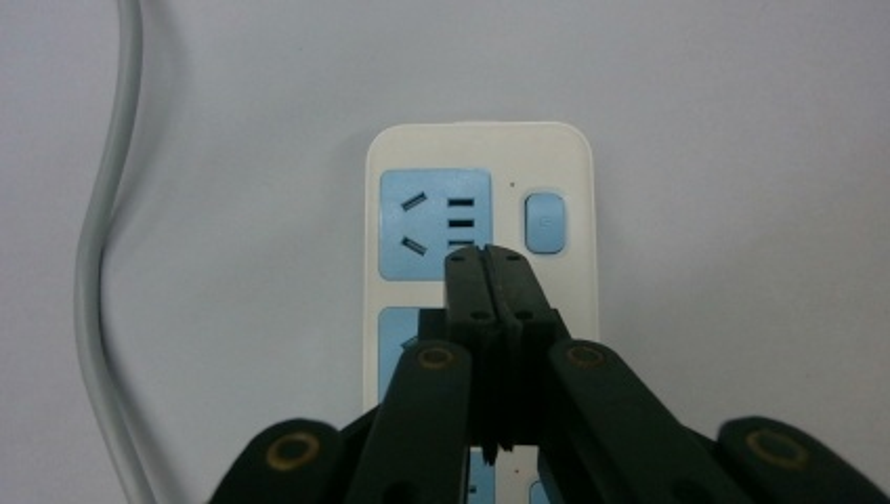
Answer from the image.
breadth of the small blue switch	12 mm
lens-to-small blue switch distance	138 mm
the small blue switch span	18 mm
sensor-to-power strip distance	139 mm
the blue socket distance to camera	139 mm
